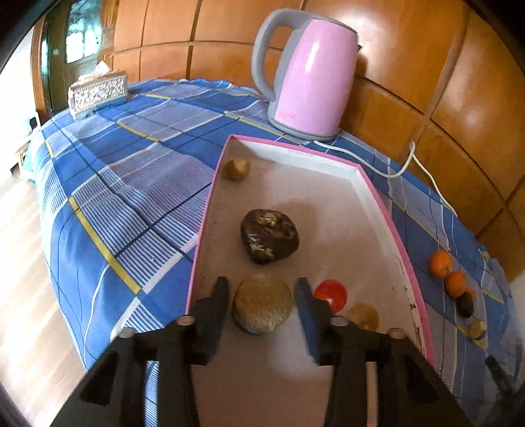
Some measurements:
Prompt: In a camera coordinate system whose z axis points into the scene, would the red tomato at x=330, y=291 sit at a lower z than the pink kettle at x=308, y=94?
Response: yes

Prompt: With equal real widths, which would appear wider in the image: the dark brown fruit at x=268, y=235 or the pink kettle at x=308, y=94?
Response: the dark brown fruit

